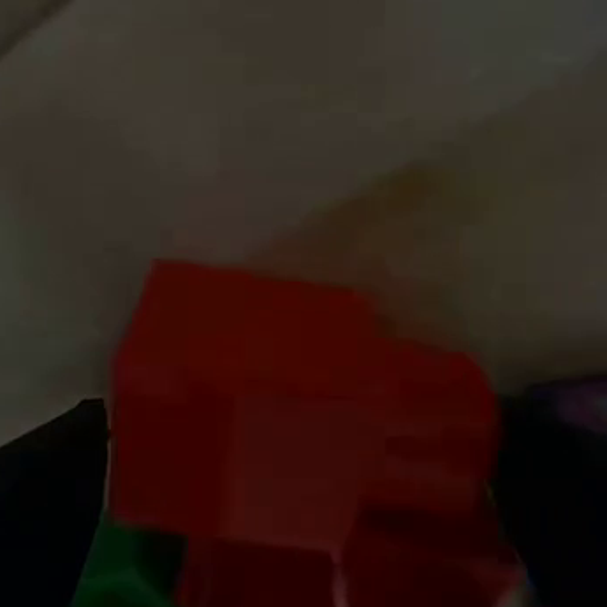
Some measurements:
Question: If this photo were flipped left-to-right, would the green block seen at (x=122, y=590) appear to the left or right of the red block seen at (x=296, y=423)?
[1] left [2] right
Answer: [2] right

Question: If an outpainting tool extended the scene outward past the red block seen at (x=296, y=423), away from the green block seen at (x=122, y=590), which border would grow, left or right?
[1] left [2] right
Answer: [2] right

